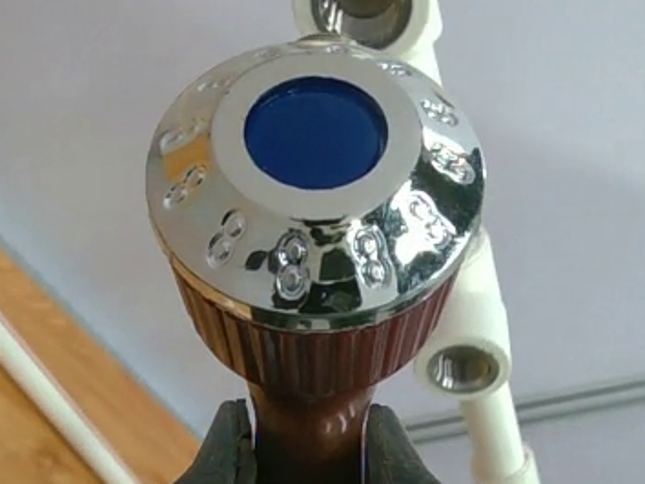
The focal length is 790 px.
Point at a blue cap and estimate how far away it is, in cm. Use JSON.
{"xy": [316, 124], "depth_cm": 9.4}
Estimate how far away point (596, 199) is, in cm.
72.9
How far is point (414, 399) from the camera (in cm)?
100.9
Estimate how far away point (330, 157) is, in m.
0.09
